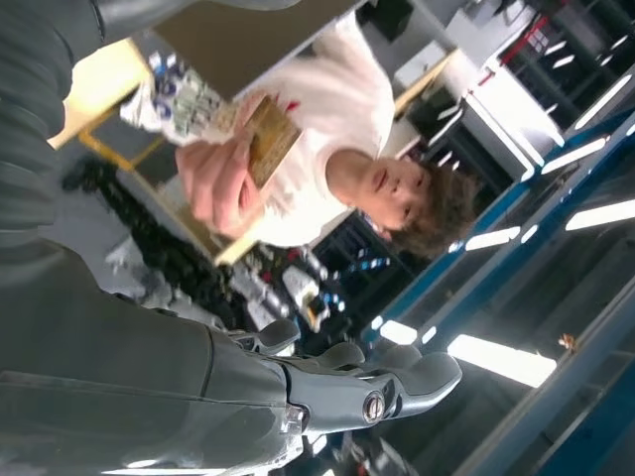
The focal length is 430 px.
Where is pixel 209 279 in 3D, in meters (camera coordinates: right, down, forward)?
(-0.479, 0.186, 1.954)

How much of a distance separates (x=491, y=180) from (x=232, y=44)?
20.103ft

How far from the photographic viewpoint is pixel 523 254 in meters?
3.929

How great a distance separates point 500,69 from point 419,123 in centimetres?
313.7

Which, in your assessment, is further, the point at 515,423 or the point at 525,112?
the point at 525,112

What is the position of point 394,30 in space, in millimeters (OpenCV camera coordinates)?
(508, -1365, 2785)

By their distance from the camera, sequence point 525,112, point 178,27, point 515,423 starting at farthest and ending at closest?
1. point 525,112
2. point 515,423
3. point 178,27

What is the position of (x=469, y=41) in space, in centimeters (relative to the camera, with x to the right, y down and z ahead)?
(154.8, -199.8, 424.2)

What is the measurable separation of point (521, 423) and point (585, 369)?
1.534 feet

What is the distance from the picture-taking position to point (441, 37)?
2.707 meters

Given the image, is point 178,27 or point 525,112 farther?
point 525,112

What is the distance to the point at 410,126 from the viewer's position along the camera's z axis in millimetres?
3088

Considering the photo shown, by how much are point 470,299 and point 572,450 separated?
1.985 metres

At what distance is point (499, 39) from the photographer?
13.861ft

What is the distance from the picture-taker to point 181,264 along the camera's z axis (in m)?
1.948

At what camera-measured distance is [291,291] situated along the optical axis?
3.785 metres

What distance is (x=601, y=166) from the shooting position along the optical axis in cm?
394.2

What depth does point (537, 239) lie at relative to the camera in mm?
3938

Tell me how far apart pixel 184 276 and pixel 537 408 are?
1927 millimetres

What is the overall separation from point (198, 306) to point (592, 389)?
81.40 inches

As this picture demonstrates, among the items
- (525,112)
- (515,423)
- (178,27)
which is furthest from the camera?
(525,112)

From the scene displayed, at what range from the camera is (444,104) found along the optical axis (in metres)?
3.002
